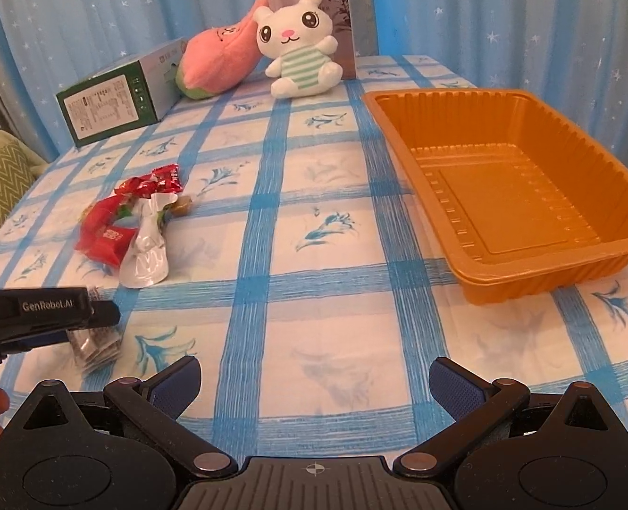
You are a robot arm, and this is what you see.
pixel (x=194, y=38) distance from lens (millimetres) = 581
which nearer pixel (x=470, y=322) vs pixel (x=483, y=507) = pixel (x=483, y=507)
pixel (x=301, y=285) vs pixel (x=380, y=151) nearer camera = pixel (x=301, y=285)
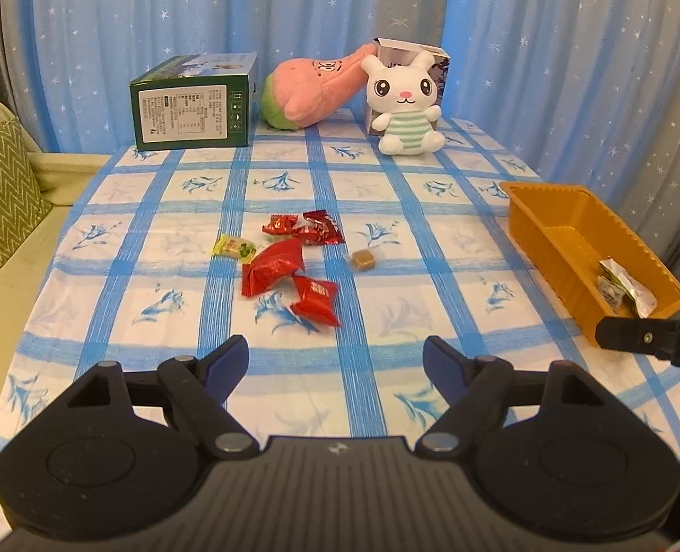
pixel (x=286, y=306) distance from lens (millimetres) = 338
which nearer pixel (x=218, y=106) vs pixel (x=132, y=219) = pixel (x=132, y=219)
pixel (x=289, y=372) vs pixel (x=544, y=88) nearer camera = pixel (x=289, y=372)
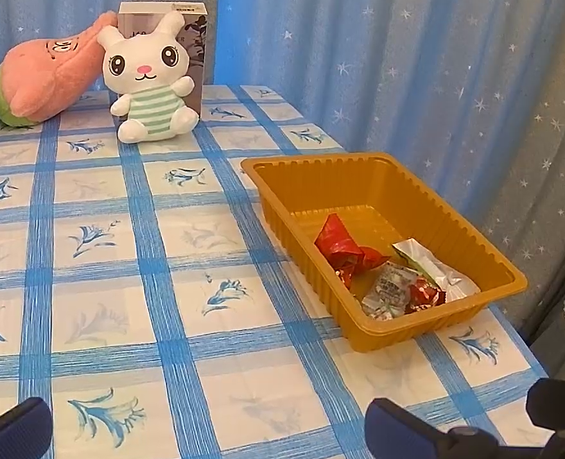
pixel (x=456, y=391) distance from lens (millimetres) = 405
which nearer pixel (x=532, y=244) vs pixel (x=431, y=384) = pixel (x=431, y=384)
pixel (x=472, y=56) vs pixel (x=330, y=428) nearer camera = pixel (x=330, y=428)
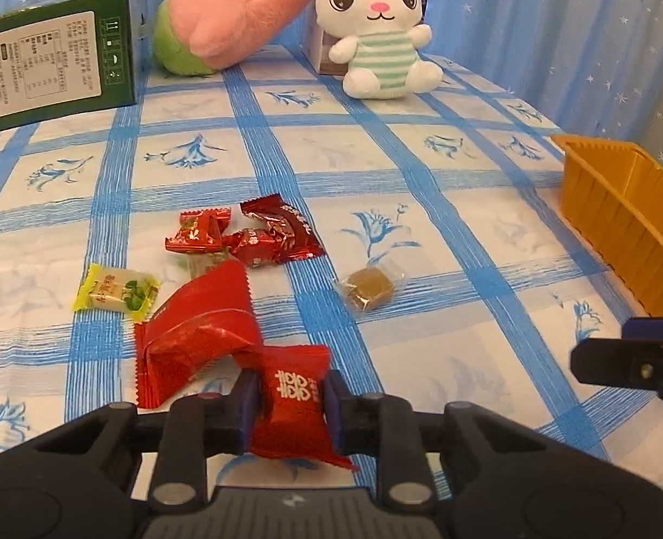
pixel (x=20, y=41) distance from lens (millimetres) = 266
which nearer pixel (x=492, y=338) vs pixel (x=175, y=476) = pixel (x=175, y=476)
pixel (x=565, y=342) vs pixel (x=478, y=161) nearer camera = pixel (x=565, y=342)
